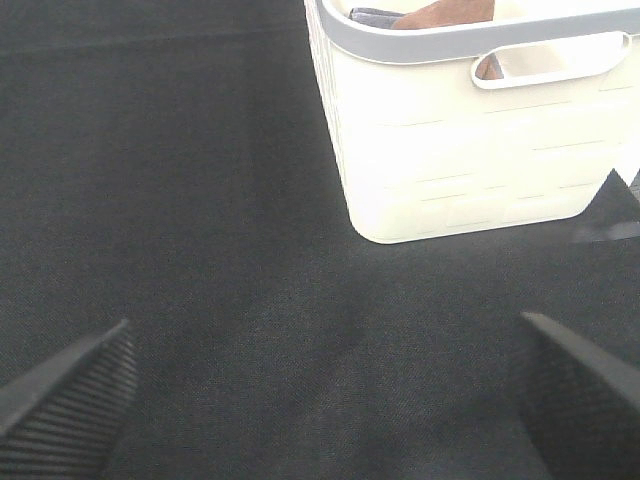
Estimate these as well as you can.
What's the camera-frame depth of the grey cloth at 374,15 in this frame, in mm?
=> Around 597 mm
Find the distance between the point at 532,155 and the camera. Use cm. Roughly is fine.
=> Around 36 cm
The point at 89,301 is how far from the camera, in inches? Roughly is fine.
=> Around 16 in
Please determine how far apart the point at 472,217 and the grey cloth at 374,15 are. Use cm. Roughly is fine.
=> Around 31 cm
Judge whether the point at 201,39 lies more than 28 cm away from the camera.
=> Yes
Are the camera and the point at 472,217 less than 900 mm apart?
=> Yes
